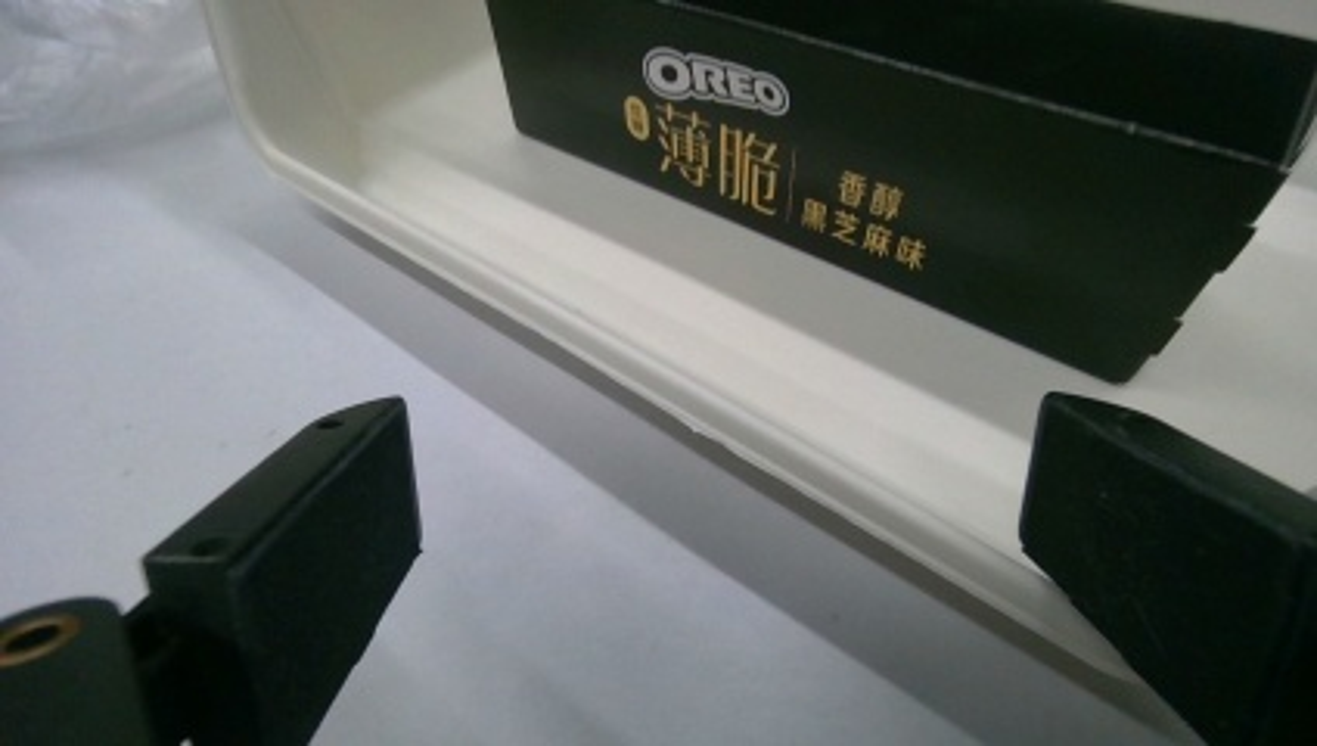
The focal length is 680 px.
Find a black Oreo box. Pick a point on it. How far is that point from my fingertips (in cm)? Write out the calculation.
Where the fingertips would meet: at (710, 424), depth ≈ 11.2 cm
Black Oreo box: at (1023, 153), depth ≈ 12.3 cm
Forward = object depth − fingertip depth = 12.3 − 11.2 = 1.1 cm
Right of the fingertips ≈ 5.9 cm
Down from the fingertips ≈ -4.9 cm
Straight-line distance = √(forward² + right² + down²) = √(1.1² + 5.9² + (-4.9)²) = 7.7 cm
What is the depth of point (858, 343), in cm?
15.5
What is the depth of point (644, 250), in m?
0.179
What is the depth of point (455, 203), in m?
0.195
